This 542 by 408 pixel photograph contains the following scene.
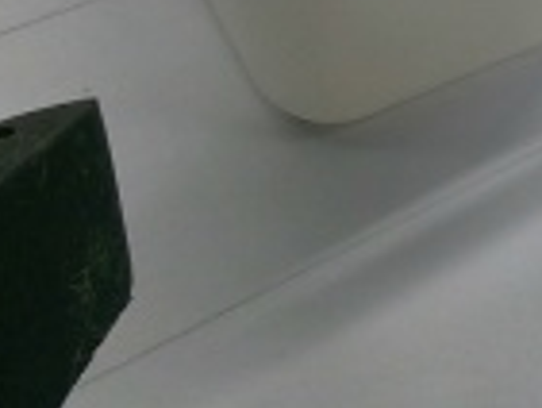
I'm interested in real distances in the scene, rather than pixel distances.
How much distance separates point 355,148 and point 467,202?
0.03 metres

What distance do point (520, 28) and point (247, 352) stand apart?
0.09m

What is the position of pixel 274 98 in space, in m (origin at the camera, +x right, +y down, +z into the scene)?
(0.002, -0.023, 0.190)

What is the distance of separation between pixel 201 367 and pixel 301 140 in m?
0.06

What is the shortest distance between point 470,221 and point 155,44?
0.09 m

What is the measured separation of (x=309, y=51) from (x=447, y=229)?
49 mm

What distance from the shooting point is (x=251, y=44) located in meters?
0.18

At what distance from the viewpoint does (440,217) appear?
183mm

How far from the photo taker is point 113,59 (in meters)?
0.22

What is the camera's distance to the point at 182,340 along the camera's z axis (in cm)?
17.7

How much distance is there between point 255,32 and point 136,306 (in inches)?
2.38

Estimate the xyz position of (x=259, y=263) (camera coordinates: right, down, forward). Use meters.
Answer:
(-0.002, 0.013, 0.183)

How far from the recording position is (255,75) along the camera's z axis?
0.624 ft

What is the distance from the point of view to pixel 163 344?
0.18 metres

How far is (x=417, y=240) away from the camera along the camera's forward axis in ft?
0.59

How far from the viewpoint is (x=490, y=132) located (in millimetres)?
192

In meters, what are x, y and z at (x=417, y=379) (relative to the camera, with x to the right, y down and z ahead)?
(0.029, 0.035, 0.166)

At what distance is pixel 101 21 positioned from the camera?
0.22 metres
